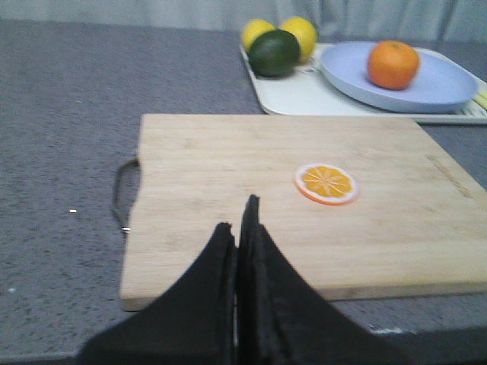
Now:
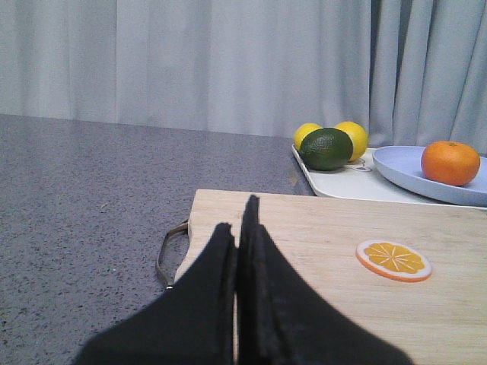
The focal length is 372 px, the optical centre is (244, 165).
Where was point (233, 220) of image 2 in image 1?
[183, 150]
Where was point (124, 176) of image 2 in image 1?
[66, 97]
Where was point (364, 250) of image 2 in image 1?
[301, 176]
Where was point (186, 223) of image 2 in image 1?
[136, 156]
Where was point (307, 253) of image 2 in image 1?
[251, 183]
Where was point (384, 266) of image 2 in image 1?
[317, 192]
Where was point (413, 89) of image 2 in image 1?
out of view
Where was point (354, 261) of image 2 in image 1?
[292, 187]
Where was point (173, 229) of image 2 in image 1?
[125, 162]
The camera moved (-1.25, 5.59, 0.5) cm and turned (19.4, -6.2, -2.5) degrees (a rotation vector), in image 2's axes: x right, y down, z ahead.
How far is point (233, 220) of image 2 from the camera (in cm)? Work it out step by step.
Same point in image 1: (183, 150)
Lens distortion: small
Corrected for the turn = (183, 150) rotated by (-19.4, 6.2, 2.5) degrees = (220, 277)
Shift in y = 277 - 220 = 57 px
Pixels from centre = 277 - 165 = 112 px
Depth = (focal length * move down - pixels from centre * move ahead) / shift = (372 * 5.59 - 112 * 0.5) / 57 = (2079.48 - 56) / 57 = 2023.48 / 57 = 35.5 cm
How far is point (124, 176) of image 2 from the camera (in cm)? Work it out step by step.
Same point in image 1: (66, 97)
Lens distortion: small
Corrected for the turn = (66, 97) rotated by (-19.4, 6.2, 2.5) degrees = (115, 218)
Shift in y = 218 - 176 = 42 px
Pixels from centre = 218 - 165 = 53 px
Depth = (focal length * move down - pixels from centre * move ahead) / shift = (372 * 5.59 - 53 * 0.5) / 42 = (2079.48 - 26.5) / 42 = 2052.98 / 42 = 48.9 cm
